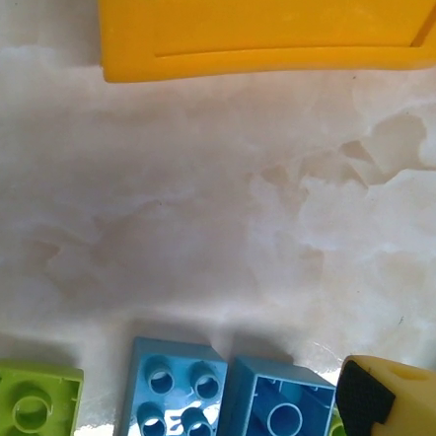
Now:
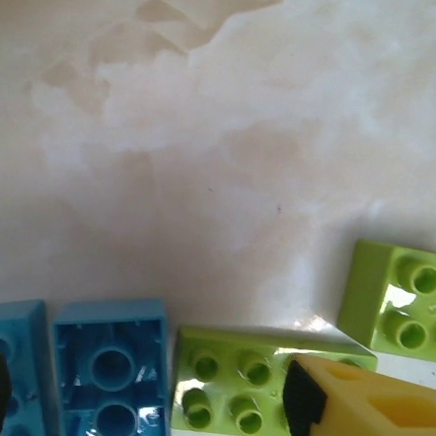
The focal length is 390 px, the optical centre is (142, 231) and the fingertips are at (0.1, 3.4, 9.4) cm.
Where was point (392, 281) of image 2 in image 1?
out of view
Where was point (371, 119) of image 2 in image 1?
out of view
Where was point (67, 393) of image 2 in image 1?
[248, 433]
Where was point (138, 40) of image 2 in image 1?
[337, 167]
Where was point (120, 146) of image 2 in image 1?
[304, 240]
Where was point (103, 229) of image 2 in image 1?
[274, 301]
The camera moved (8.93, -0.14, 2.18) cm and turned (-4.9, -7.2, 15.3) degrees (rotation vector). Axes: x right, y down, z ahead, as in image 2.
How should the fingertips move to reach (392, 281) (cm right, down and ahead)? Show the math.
In image 1: out of view, so can't triangulate
Depth by eye ≈ 11.1 cm
Right of the camera = (x - centre x) · depth / focal length = (392 - 142) · 11.1 / 390 = 7.1 cm
Down from the camera = (y - centre y) · depth / focal length = (281 - 231) · 11.1 / 390 = 1.4 cm
From the fingertips = (right, down, depth) - fingertips = (7.1, 1.4, 11.1) - (0.1, 3.4, 9.4) = (7.0, -2.0, 1.7) cm
Between the fingers? no
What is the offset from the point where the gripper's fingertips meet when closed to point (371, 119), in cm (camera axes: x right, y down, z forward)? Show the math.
In image 1: out of view, so can't triangulate
Depth by eye ≈ 12.6 cm
Right of the camera = (x - centre x) · depth / focal length = (371 - 142) · 12.6 / 390 = 7.4 cm
Down from the camera = (y - centre y) · depth / focal length = (119 - 231) · 12.6 / 390 = -3.6 cm
From the fingertips = (right, down, depth) - fingertips = (7.4, -3.6, 12.6) - (0.1, 3.4, 9.4) = (7.3, -7.0, 3.2) cm
Between the fingers? no
